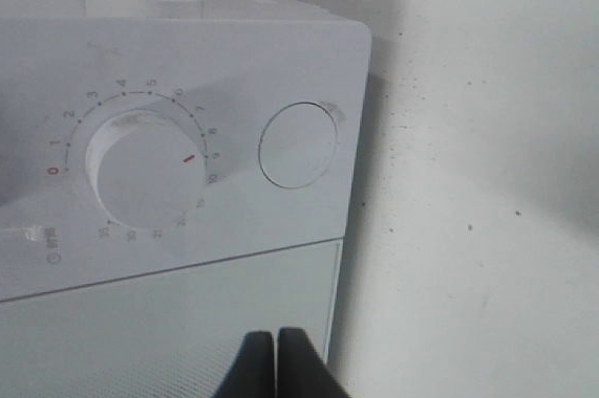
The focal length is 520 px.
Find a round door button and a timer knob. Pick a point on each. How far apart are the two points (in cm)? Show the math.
Round door button: at (297, 144), depth ≈ 20.3 cm
Timer knob: at (143, 169), depth ≈ 16.6 cm
Difference across the image ≈ 5.3 cm
Depth difference = 20.3 − 16.6 = 3.7 cm
Distance = √(difference across the image² + depth difference²) = √(5.3² + 3.7²) = 6.5 cm
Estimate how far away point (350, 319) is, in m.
0.275
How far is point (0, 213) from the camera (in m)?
0.169
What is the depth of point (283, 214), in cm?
21.4
